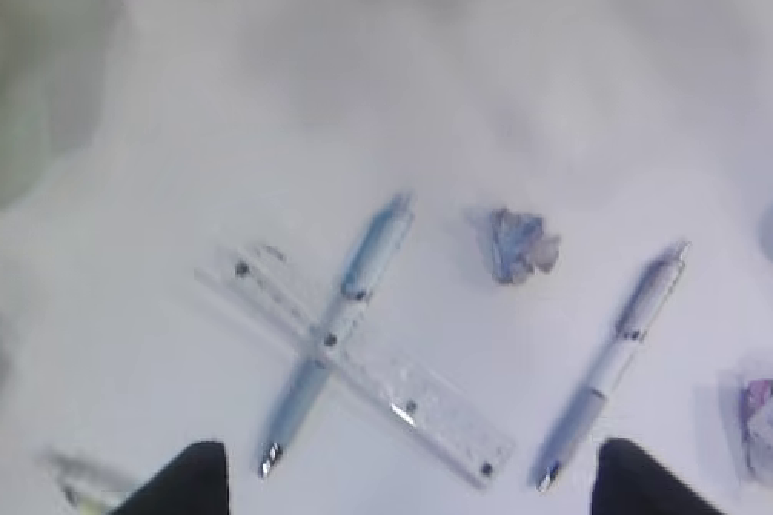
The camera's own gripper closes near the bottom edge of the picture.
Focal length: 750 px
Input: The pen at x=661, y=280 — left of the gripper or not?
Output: no
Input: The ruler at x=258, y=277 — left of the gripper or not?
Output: yes
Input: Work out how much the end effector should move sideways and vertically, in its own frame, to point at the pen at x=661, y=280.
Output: 12.9 cm to the right and 5.8 cm down
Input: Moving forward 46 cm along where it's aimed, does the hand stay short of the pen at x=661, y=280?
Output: no
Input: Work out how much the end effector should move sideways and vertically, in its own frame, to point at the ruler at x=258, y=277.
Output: 6.6 cm to the left and 4.1 cm down
